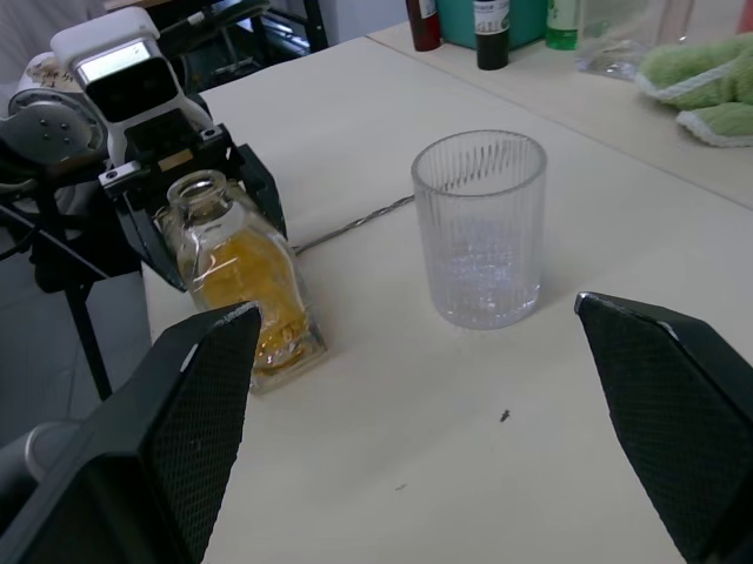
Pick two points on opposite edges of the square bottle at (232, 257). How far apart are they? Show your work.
Actual size ≈ 12.2 cm
Endpoints: (187, 175), (295, 370)
Size in pixels = √((295 − 187)² + (370 − 175)²) = 223 px
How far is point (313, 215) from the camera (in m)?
0.388
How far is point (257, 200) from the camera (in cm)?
25.3
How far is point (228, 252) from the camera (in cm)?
21.8
